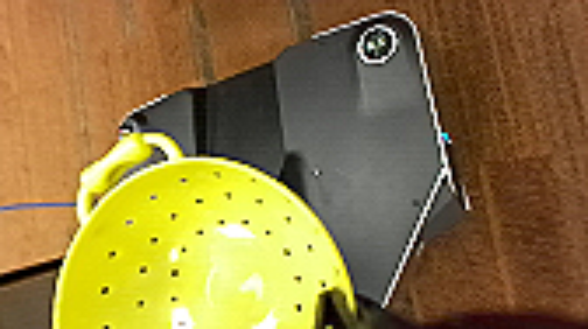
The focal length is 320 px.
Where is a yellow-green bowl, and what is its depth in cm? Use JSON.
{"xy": [201, 253], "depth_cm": 15.4}
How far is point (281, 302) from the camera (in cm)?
14.8
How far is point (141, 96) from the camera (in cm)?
103.1
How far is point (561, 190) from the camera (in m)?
0.57
